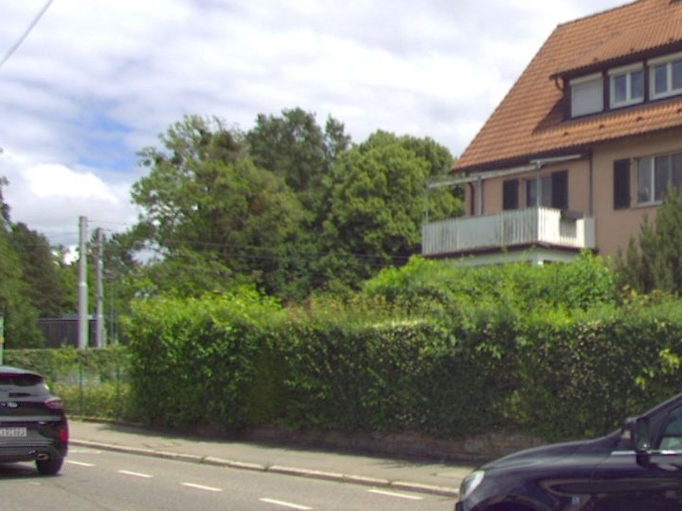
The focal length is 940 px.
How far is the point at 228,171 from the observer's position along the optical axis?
5900cm

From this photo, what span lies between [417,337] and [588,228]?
12.0 metres

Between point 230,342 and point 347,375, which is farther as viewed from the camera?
point 230,342

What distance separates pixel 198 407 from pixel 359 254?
44.5 m

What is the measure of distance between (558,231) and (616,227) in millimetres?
1805

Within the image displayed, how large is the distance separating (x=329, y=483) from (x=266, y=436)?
554cm

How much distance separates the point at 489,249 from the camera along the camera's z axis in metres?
24.3

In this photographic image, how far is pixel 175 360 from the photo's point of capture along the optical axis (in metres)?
19.3

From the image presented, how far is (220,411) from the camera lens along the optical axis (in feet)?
59.7

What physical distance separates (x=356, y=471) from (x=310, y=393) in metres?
3.43

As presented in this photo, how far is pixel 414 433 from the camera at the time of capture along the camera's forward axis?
1460cm

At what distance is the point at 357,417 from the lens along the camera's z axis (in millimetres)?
15388

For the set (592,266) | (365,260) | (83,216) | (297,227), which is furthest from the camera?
(297,227)

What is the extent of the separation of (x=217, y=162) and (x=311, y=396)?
4502 cm

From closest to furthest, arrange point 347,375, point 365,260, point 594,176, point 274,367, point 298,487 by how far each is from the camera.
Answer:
point 298,487, point 347,375, point 274,367, point 594,176, point 365,260

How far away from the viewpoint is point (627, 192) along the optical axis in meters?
24.1

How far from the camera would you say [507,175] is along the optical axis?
90.0ft

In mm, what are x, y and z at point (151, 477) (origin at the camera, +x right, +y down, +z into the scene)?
(-2517, 2912, 12899)

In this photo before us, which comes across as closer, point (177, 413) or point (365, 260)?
point (177, 413)

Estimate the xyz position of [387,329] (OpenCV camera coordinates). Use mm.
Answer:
(732, 1129, 14701)

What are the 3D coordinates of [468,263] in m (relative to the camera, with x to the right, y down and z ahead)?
(3.45, 0.21, 25.11)

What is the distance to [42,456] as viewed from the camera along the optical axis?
12.9 meters

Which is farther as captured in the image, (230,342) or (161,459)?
(230,342)
